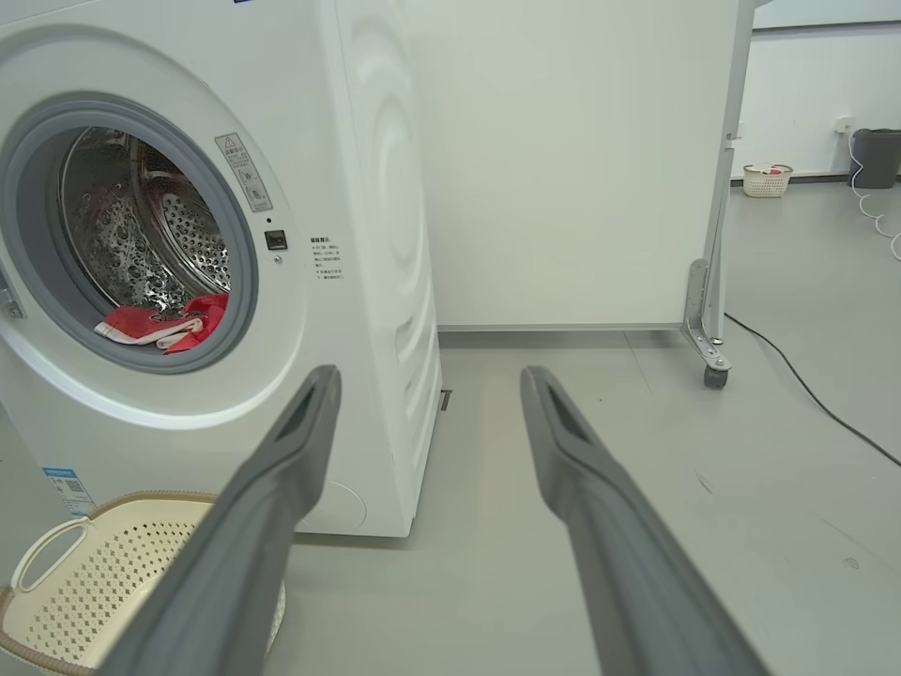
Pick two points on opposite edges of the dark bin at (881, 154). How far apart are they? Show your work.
Real size ~ 28.0 cm
Opposite edges: (879, 188), (883, 129)
Size in the image = sqrt((883 - 879)**2 + (188 - 129)**2) = 59 px
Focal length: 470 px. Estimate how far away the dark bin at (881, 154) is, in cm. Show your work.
Depth = focal length * real size / size in the image = 470 * 28.0 / 59 = 223.1 cm
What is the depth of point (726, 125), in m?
0.877
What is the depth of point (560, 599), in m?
0.613
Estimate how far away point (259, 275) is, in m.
0.532
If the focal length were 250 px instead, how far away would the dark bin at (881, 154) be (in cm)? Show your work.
Depth = focal length * real size / size in the image = 250 * 28.0 / 59 = 118.6 cm
